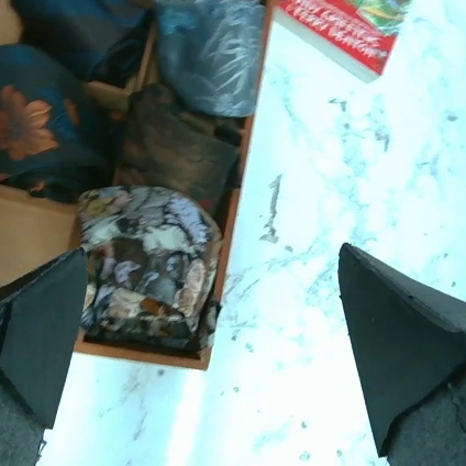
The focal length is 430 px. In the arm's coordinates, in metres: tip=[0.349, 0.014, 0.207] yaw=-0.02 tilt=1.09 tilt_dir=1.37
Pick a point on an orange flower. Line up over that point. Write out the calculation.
Orange flower: at (17, 125)
Spot straight below the gripper: (161, 266)
Error right in the image ≈ -0.077 m
Error up in the image ≈ 0.073 m
Image right, in the arm's axes = (cos(yaw), sin(yaw)) = (cos(-0.02), sin(-0.02)) = (1.000, -0.020)
Image up, in the arm's axes = (-sin(yaw), cos(yaw)) = (0.020, 1.000)
Move = error right × image right + error up × image up = -0.077 × (1.000, -0.020) + 0.073 × (0.020, 1.000) = (-0.076, 0.075) m
New position = tip + move = (0.349, 0.014) + (-0.076, 0.075) = (0.273, 0.089) m
Length of the move = √((-0.076)² + 0.075²) = 0.107 m
Lined up before the move (within 0.02 m)? 0.107 ≥ 0.02, so no
